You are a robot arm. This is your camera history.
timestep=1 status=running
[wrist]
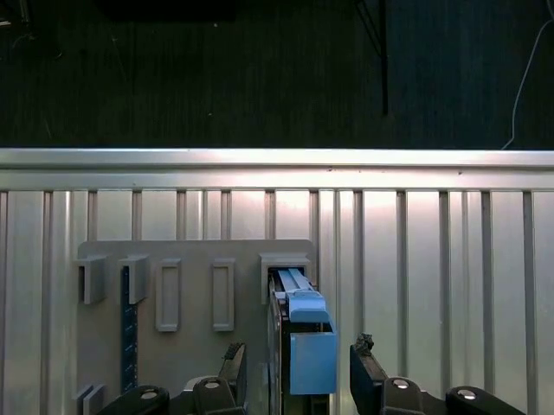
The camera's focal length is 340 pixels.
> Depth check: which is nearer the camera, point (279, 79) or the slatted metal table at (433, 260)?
the slatted metal table at (433, 260)
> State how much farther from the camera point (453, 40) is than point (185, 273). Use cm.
85.4 centimetres
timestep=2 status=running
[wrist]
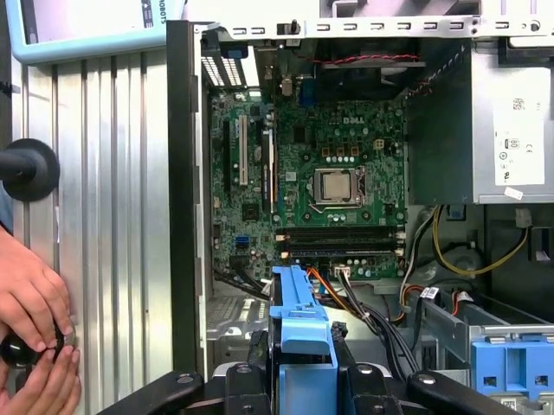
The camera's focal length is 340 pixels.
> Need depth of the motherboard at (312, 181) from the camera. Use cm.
43.2 centimetres
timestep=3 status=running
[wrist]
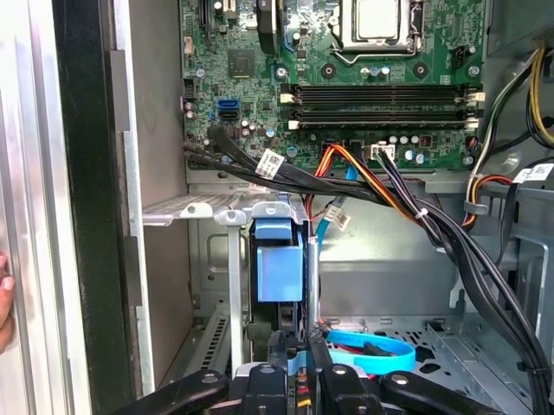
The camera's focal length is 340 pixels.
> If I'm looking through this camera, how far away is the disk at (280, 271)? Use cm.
16.0 centimetres
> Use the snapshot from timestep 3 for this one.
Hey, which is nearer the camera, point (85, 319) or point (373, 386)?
point (373, 386)
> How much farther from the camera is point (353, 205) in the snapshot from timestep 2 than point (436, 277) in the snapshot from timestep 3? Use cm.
10.9 centimetres
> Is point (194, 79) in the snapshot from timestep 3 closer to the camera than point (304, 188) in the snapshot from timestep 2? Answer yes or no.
yes
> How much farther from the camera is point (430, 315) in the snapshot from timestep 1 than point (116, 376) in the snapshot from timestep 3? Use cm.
15.9 centimetres
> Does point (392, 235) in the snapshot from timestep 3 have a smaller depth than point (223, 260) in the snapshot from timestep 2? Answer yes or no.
yes
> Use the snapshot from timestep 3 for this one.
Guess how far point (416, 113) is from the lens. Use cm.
27.5 centimetres
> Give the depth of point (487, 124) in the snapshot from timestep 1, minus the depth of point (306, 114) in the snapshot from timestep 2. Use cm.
69.3 centimetres
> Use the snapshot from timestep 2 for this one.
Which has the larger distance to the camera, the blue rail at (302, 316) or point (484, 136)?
point (484, 136)
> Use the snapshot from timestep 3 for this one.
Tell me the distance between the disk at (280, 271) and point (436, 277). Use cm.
22.4 centimetres
